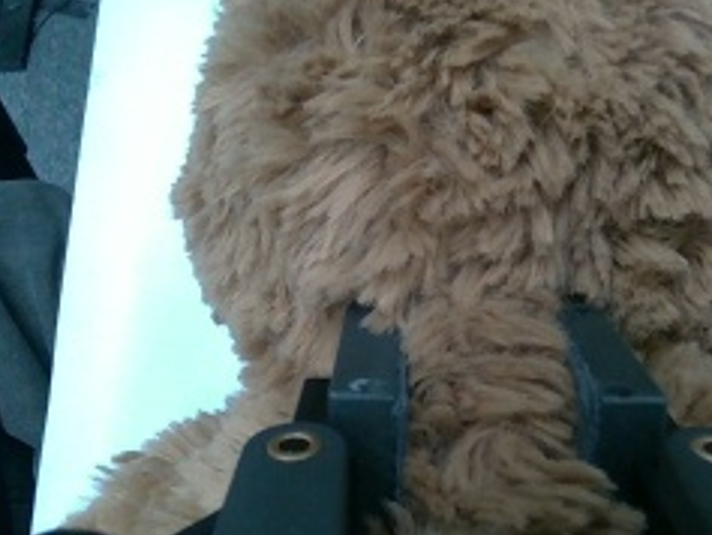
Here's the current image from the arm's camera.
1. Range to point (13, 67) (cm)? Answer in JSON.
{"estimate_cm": 112.9}
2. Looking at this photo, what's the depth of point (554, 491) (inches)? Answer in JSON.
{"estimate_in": 3.1}
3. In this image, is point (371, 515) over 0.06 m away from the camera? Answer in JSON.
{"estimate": true}
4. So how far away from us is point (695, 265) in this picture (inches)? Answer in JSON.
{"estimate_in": 4.0}
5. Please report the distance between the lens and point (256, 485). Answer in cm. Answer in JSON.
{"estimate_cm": 6.6}
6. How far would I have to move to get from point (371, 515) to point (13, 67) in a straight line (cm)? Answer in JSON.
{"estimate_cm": 124.3}
